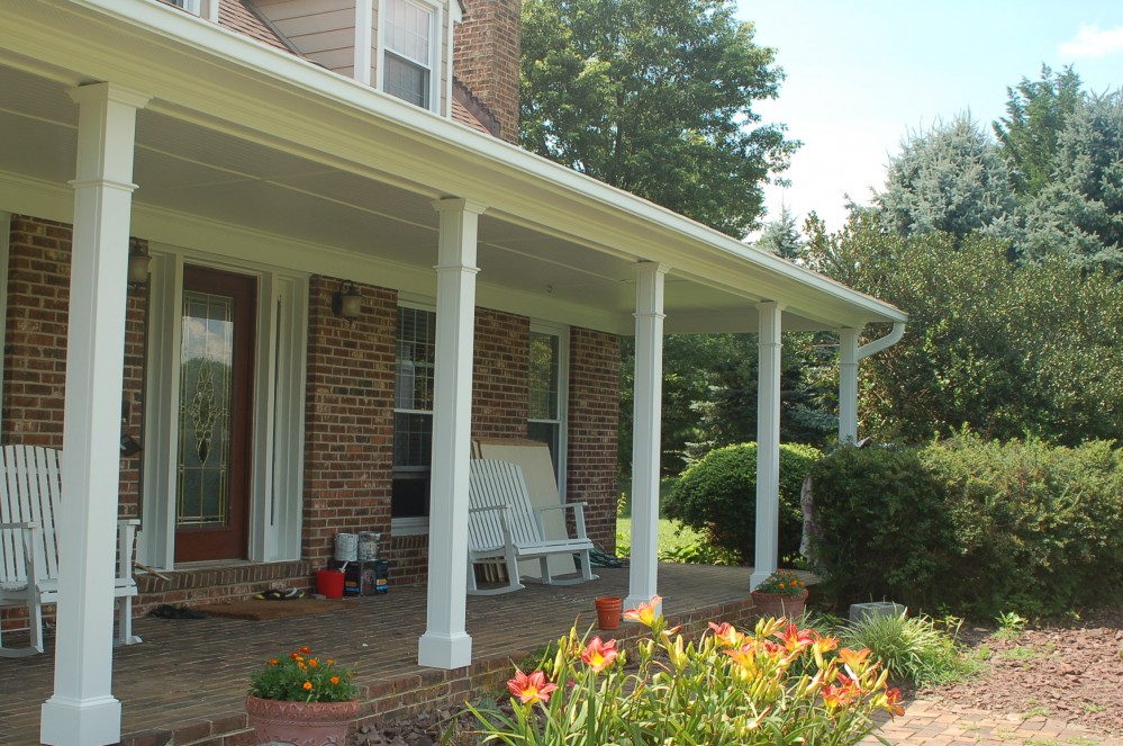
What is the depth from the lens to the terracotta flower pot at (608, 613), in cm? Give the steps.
Edge pixels: (608, 596), (608, 631)
Physical span parallel to the image plane ≈ 20.2 cm
Span in pixels = 631 − 596 = 35 px
Focal length ≈ 1150 px
Distance from the camera = focal length × physical span / span in pixels = 1150 × 20.2 / 35 = 663.7 cm
